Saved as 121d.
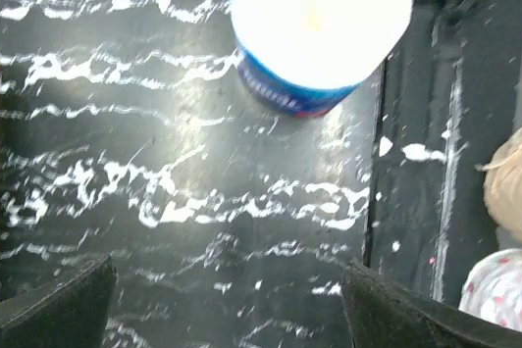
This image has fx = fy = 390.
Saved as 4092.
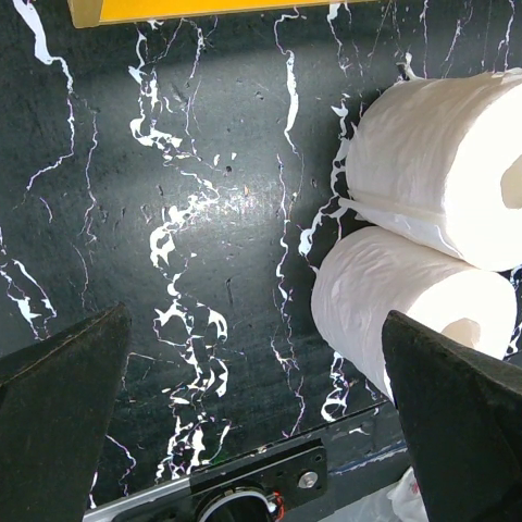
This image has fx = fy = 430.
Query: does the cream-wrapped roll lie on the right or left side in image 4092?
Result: Right
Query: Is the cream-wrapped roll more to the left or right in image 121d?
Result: Right
